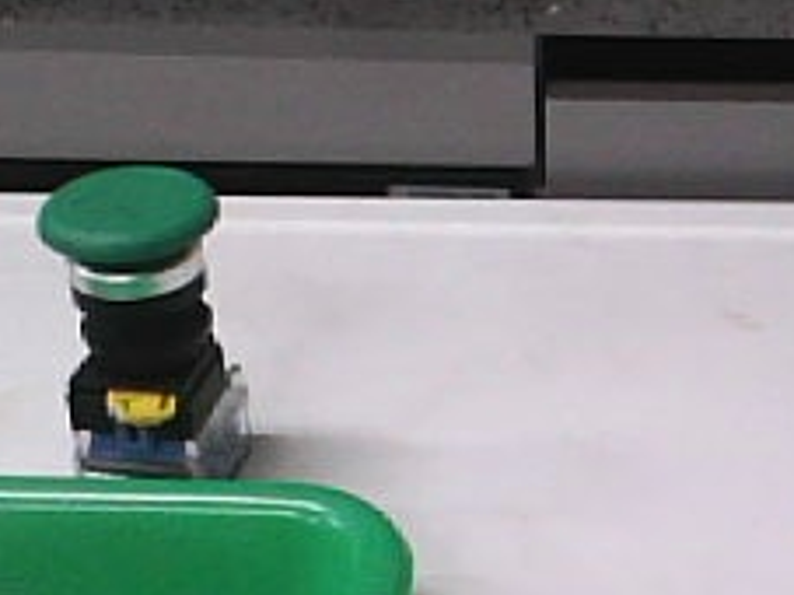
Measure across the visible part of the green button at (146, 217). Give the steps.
True size ≈ 3.7 cm
Opposite edges: (40, 217), (215, 217)
Apparent size = 215 - 40 = 175 px
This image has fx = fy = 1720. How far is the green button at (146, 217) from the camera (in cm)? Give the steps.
Depth = focal length * true size / apparent size = 1720 * 3.7 / 175 = 36.4 cm
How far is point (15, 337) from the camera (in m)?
0.478
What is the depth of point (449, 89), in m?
0.539
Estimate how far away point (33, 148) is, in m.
0.554
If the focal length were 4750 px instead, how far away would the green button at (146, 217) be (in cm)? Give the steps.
Depth = focal length * true size / apparent size = 4750 * 3.7 / 175 = 100.4 cm
